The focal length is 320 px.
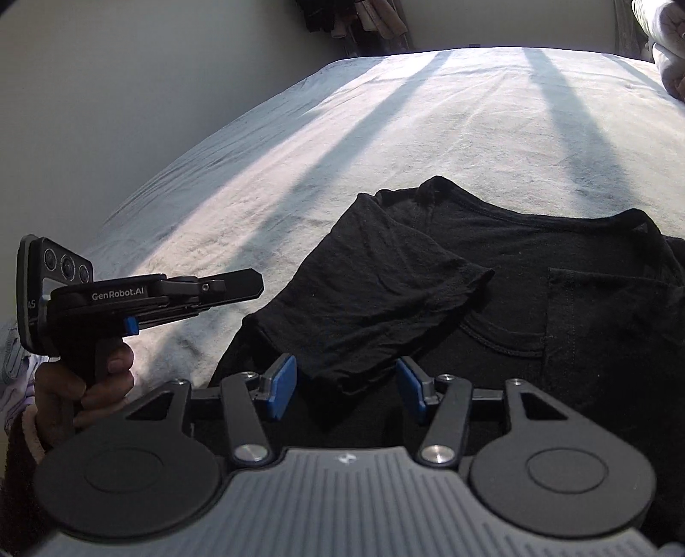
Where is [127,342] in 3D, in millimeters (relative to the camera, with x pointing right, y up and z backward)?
(-251, -67, -303)

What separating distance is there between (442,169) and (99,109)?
1.729 metres

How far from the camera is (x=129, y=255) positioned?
0.501 m

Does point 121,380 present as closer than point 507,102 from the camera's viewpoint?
Yes

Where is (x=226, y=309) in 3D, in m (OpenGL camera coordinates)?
(-0.108, -0.023, -0.278)

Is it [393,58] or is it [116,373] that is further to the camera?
[393,58]

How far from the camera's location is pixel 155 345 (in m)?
0.279

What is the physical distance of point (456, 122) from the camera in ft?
1.324

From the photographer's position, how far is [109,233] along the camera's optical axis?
0.710m

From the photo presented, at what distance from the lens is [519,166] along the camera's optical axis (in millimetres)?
281

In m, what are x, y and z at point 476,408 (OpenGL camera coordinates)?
(0.042, -0.039, -0.089)

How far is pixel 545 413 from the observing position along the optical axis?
0.071m

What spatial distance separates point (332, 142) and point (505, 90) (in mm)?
351

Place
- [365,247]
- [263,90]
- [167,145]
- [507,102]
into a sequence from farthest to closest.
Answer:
[263,90], [167,145], [507,102], [365,247]

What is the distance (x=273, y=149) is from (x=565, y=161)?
51.2 cm

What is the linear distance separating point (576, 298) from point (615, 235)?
80 millimetres

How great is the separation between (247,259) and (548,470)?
0.321m

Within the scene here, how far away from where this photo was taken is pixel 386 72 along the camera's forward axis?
2.867ft

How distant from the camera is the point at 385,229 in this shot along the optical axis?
0.270 meters

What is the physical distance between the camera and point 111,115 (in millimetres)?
1133

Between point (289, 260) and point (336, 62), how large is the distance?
154.3 cm

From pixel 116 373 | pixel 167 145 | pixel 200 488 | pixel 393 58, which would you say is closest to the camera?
pixel 200 488

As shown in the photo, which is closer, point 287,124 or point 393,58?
point 287,124
